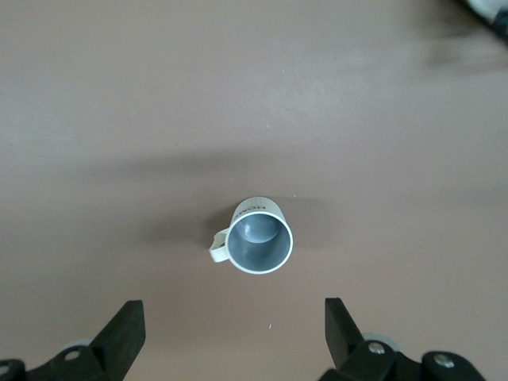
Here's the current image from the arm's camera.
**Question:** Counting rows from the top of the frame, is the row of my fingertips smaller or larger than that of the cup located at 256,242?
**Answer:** larger

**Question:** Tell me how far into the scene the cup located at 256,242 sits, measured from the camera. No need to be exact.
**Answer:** 47 centimetres

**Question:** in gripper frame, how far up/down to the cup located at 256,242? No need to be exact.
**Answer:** 5 centimetres down

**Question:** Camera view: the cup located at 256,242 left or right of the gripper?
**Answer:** right

